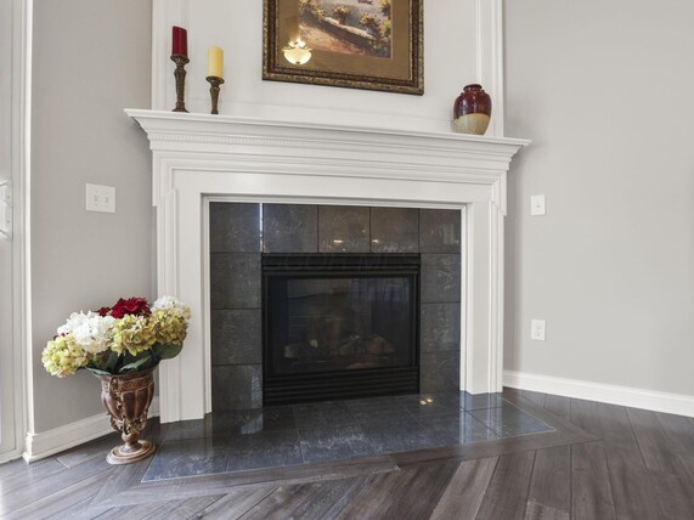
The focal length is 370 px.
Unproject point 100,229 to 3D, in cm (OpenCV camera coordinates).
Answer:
(-109, -14, 162)

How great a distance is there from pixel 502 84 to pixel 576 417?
1.87m

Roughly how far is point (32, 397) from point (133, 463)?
483 mm

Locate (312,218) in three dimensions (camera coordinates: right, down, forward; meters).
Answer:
(-0.18, -0.23, 1.99)

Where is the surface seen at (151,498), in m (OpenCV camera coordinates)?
(-0.64, 0.79, 1.21)

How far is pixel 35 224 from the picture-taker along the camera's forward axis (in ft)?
4.73

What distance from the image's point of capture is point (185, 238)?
5.77 ft

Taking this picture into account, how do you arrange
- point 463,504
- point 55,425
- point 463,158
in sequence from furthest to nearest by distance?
point 463,158
point 55,425
point 463,504

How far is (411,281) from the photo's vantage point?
85.4 inches

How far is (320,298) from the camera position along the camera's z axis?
209 cm

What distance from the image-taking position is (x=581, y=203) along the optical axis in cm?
208

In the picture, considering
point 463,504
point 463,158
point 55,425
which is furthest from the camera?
point 463,158

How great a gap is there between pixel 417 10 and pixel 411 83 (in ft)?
1.35

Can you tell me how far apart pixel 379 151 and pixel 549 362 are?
61.3 inches

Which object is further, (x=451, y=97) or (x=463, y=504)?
(x=451, y=97)

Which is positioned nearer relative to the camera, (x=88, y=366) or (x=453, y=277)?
(x=88, y=366)

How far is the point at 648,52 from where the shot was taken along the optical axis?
1.93 meters

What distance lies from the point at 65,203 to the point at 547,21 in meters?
2.65

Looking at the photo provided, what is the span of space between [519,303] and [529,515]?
129cm

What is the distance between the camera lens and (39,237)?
4.76 feet

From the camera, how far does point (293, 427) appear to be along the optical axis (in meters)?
1.73

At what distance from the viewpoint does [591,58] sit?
2.06m

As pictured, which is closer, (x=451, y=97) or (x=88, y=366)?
(x=88, y=366)
